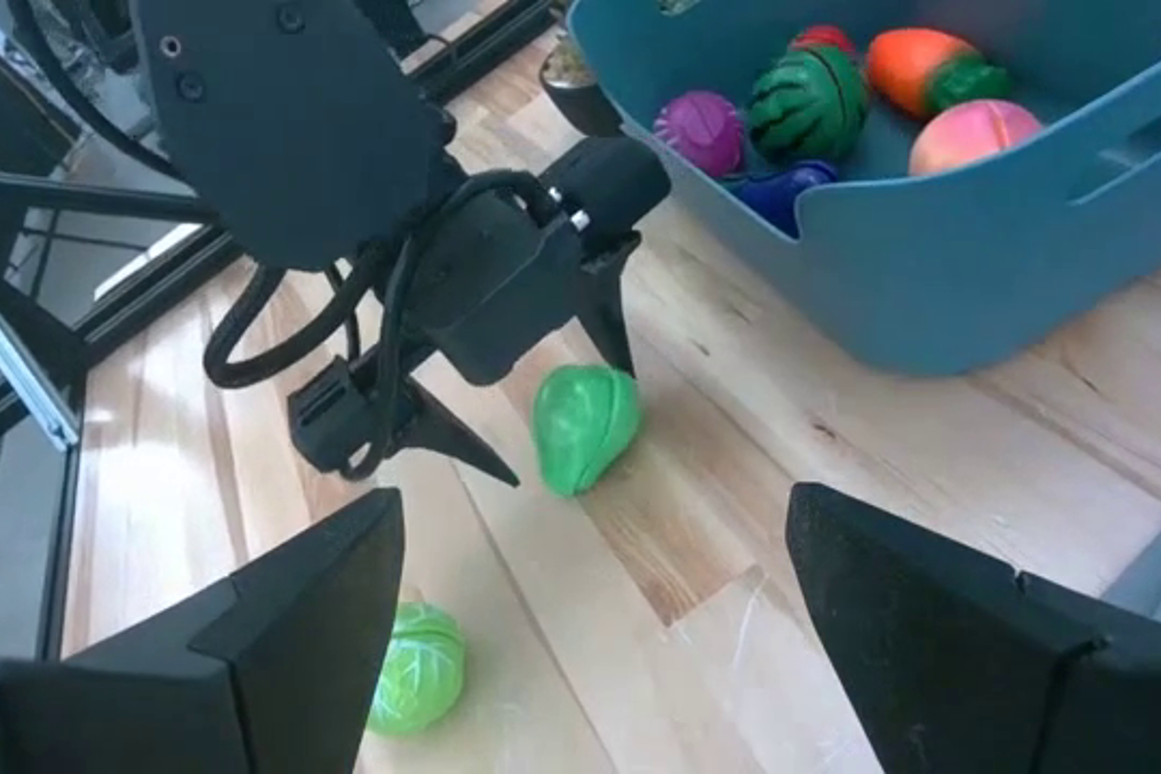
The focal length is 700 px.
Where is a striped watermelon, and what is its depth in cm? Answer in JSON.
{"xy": [809, 104], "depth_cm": 34.6}
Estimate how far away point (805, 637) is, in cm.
24.6
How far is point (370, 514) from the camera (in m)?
0.093
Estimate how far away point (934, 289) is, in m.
0.224
